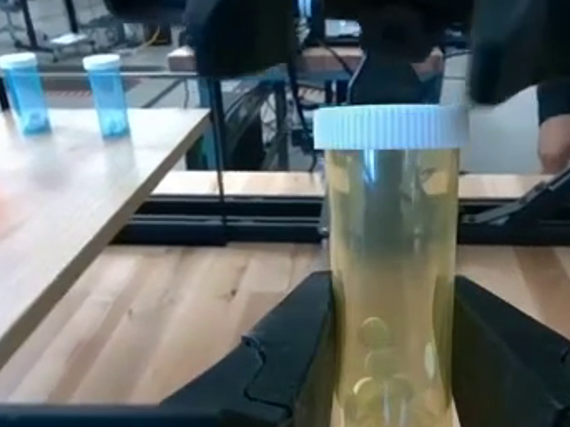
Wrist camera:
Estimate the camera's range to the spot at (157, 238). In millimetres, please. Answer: 576 mm.
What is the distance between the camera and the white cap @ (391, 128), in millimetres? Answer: I'd estimate 85 mm.
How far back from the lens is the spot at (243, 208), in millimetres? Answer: Close to 602 mm.
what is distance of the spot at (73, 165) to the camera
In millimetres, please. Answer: Around 393 mm.
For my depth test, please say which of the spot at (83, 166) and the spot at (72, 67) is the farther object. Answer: I think the spot at (72, 67).
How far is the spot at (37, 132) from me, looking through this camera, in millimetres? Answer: 462 mm from the camera.
